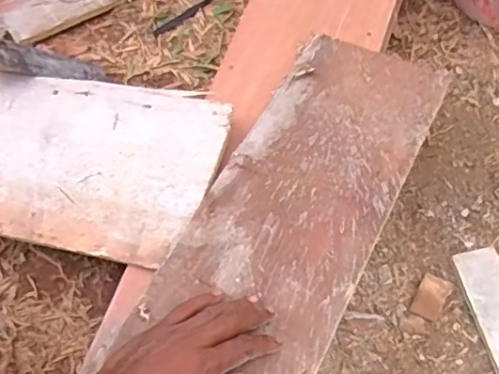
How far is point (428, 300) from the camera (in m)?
0.686
